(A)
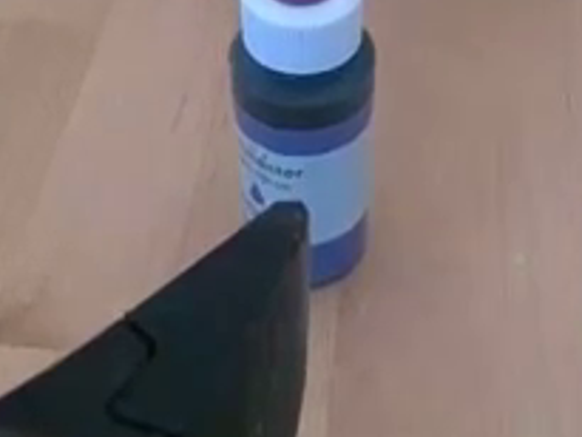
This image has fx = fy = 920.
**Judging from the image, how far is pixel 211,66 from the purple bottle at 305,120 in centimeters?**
11.4

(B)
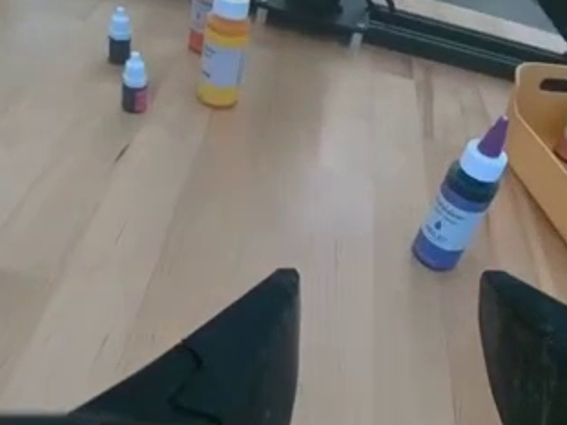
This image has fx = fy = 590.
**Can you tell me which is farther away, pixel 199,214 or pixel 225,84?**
pixel 225,84

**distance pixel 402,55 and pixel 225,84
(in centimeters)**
24.9

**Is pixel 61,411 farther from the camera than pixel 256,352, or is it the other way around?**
pixel 61,411

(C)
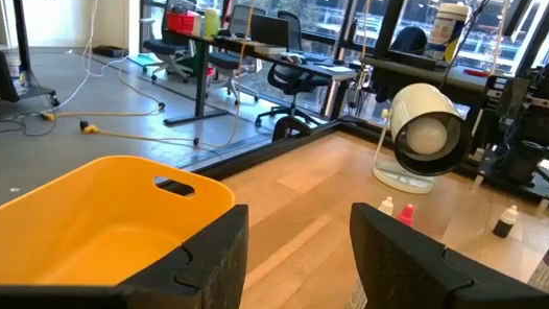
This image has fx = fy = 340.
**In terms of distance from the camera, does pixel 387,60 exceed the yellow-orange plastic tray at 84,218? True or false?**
True

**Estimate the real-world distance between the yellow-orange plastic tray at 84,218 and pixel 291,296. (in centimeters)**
21.0

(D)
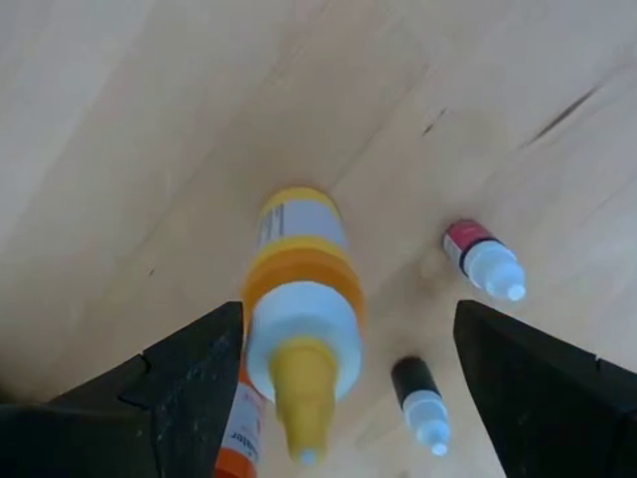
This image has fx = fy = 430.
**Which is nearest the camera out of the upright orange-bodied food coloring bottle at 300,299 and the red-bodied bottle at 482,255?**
upright orange-bodied food coloring bottle

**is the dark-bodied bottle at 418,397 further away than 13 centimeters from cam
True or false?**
True

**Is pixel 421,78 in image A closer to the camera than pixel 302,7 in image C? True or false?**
True

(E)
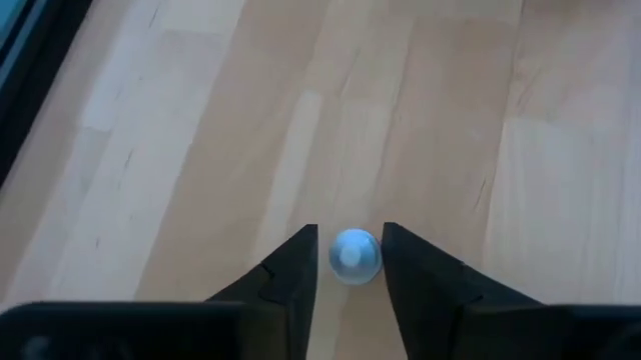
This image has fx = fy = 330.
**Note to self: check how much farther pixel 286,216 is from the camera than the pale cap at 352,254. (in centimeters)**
2.2

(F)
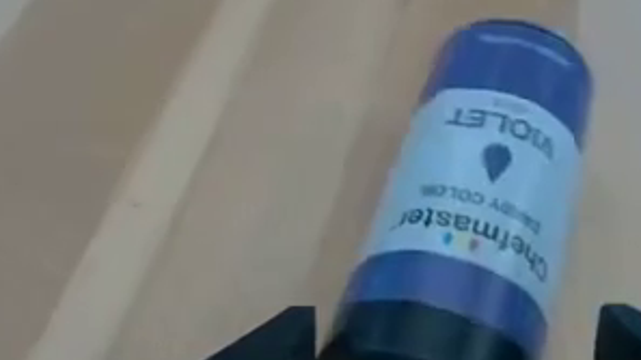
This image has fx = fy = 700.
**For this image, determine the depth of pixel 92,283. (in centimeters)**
14.2

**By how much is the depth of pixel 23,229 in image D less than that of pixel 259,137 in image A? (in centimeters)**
4.7

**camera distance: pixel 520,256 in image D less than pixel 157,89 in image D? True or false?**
False

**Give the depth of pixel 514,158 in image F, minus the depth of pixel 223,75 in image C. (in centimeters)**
-420.2

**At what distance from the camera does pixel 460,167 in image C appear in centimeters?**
70.4

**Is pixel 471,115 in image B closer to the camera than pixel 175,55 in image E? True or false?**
False

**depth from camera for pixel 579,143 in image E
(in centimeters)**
13.2

